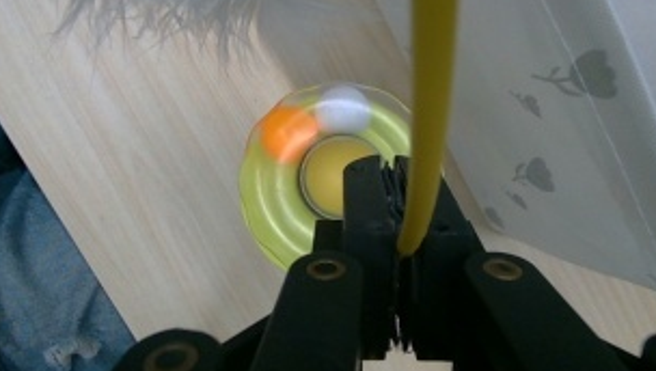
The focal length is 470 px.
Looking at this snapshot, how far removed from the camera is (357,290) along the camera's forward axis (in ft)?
0.232

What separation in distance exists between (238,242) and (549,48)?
23.9cm

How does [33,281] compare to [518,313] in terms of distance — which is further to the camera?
[33,281]

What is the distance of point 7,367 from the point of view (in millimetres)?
358

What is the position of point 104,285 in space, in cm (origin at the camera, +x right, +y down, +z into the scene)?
(-15.4, 6.9, 33.2)

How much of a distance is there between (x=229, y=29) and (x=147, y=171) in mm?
114

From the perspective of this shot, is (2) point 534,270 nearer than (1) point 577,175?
Yes

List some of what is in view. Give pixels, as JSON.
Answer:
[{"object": "orange ball", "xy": [288, 130]}, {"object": "white ball", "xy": [344, 106]}]

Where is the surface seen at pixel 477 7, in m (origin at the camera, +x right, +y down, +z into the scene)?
(0.067, -0.079, 0.202)

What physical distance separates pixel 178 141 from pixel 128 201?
2.10 inches

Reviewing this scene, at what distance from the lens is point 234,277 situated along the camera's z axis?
0.338 metres

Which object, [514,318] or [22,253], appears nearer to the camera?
[514,318]

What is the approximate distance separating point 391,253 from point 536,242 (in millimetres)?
237

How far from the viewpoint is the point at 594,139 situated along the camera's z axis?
0.176 metres

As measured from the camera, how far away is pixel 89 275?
13.71 inches

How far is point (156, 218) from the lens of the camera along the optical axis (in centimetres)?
33.1

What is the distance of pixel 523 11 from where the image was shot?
6.92 inches

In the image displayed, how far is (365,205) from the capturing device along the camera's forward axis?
9.4 centimetres
